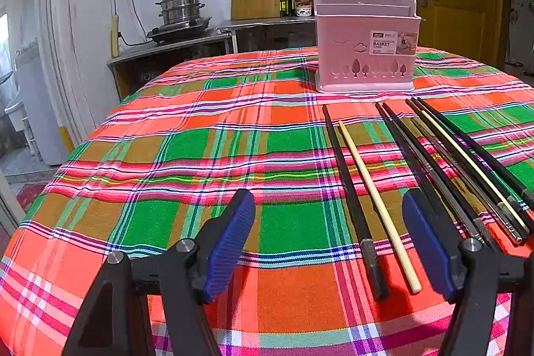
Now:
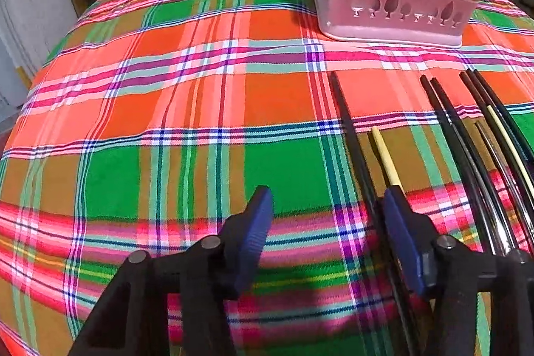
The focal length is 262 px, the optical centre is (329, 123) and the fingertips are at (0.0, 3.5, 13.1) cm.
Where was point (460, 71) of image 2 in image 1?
[406, 99]
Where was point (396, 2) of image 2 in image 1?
[358, 65]
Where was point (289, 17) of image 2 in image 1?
[297, 84]
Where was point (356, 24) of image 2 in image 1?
[336, 83]
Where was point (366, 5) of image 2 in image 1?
[340, 70]
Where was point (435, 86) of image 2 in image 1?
[384, 107]
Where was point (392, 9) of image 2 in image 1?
[357, 70]
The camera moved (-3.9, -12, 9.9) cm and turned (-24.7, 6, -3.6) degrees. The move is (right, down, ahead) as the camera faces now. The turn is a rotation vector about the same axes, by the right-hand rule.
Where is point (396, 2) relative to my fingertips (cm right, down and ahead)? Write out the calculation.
Match in image 1: (358, 65)
Lens distortion: too large to triangulate
Estimated depth ≈ 19.3 cm
Right of the camera ≈ 5.5 cm
Down from the camera ≈ -10.0 cm
From the fingertips = (right, down, depth) - fingertips = (5.5, -10.0, 19.3) - (0.0, 3.5, 13.1) = (5.5, -13.5, 6.2) cm
Between the fingers? no
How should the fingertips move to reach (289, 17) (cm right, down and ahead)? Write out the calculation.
Match in image 1: (297, 84)
Lens distortion: too large to triangulate
Estimated depth ≈ 21.9 cm
Right of the camera ≈ -3.6 cm
Down from the camera ≈ -9.6 cm
From the fingertips = (right, down, depth) - fingertips = (-3.6, -9.6, 21.9) - (0.0, 3.5, 13.1) = (-3.6, -13.1, 8.8) cm
Between the fingers? no
